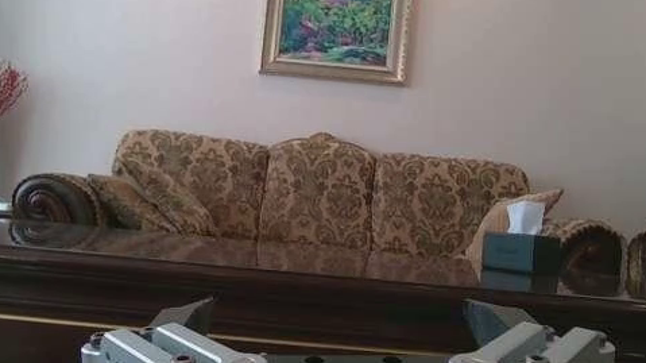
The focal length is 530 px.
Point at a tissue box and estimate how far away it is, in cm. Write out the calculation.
Pixel: (517, 253)
Edge pixels: (483, 250), (560, 256)
Size in pixels = sqrt((560 - 483)**2 + (256 - 250)**2) = 77 px
Real size ~ 15.4 cm
Depth = focal length * real size / size in pixels = 530 * 15.4 / 77 = 106.0 cm
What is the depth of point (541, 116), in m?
2.75
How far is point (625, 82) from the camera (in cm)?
276.1
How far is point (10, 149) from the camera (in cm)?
275.2
